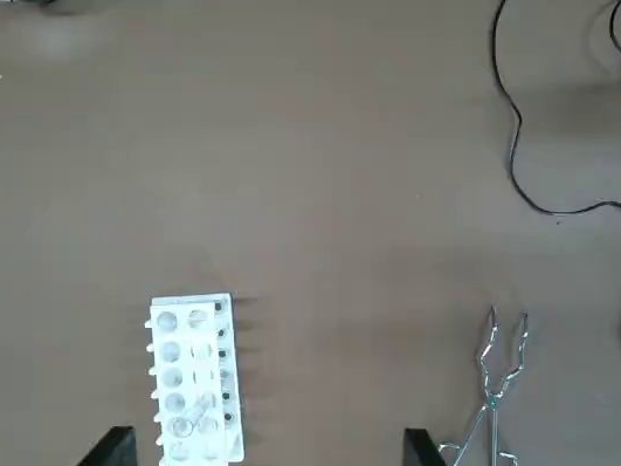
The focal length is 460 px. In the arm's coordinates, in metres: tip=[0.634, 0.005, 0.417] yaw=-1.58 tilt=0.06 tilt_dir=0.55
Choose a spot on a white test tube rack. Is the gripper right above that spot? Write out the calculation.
White test tube rack: pixel (197, 393)
Where the gripper would land: (307, 303)
Gap right in the image ≈ -0.117 m
Gap up in the image ≈ -0.088 m
Image right, in the arm's axes = (cos(yaw), sin(yaw)) = (cos(-1.58), sin(-1.58)) = (-0.009, -1.000)
Image up, in the arm's axes = (-sin(yaw), cos(yaw)) = (1.000, -0.009)
Move = gap right × image right + gap up × image up = -0.117 × (-0.009, -1.000) + (-0.088) × (1.000, -0.009) = (-0.087, 0.118) m
Goal = tip + move = (0.634, 0.005) + (-0.087, 0.118) = (0.547, 0.123) m
Length of the move = √((-0.087)² + 0.118²) = 0.147 m
Lined up (within 0.02 m)? 0.147 ≥ 0.02, so no
